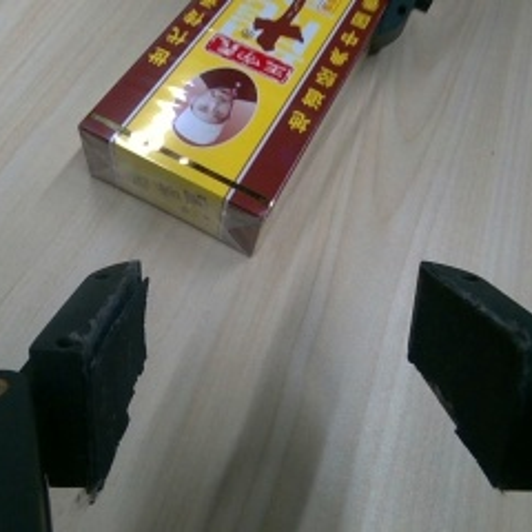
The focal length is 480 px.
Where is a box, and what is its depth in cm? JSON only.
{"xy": [200, 129], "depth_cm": 13.9}
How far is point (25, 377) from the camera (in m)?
0.068
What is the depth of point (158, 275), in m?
0.143
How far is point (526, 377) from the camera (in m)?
0.067
